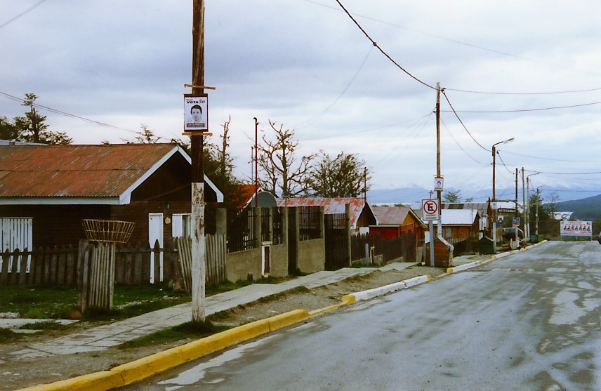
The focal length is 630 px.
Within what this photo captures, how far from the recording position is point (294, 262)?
21.6m

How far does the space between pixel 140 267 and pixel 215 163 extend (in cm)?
2338

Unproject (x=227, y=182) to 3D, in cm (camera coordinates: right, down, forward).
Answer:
(-415, -72, 3597)

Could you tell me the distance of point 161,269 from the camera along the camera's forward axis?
16109 mm

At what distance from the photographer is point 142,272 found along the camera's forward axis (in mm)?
15930

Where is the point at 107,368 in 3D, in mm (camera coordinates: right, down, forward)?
(-2190, 1963, 7152)

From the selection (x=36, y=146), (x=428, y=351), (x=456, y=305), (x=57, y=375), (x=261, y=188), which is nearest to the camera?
(x=57, y=375)

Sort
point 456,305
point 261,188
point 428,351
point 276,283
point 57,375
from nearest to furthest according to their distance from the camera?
point 57,375, point 428,351, point 456,305, point 276,283, point 261,188

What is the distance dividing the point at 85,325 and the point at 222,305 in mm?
2817

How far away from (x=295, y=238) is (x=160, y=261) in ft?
22.1

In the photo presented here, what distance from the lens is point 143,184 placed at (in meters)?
18.6

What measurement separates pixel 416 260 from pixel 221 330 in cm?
3607

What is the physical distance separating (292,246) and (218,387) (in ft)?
48.7

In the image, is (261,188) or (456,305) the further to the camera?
(261,188)

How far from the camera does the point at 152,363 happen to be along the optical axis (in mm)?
7539

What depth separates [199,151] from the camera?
957cm

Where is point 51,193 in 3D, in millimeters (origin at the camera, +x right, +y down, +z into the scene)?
(-6976, -59, 17641)

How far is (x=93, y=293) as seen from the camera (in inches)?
428

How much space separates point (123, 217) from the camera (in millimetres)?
17938

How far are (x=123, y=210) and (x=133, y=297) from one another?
477 cm

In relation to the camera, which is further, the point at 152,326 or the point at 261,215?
the point at 261,215

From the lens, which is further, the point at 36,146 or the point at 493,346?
the point at 36,146

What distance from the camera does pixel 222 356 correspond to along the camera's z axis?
8.42 metres
